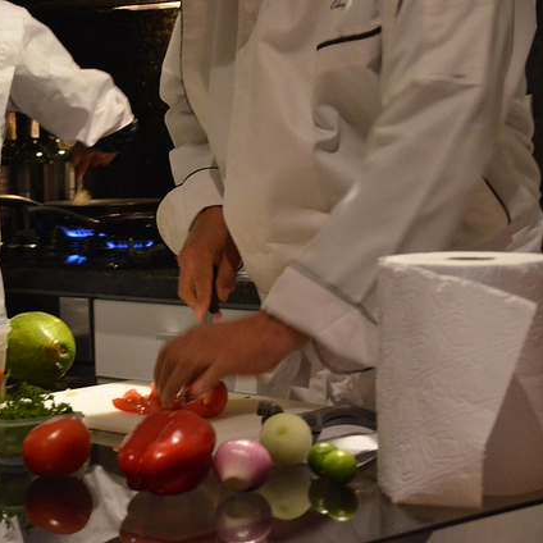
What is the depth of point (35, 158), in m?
3.28
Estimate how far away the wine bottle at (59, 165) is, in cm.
330.5
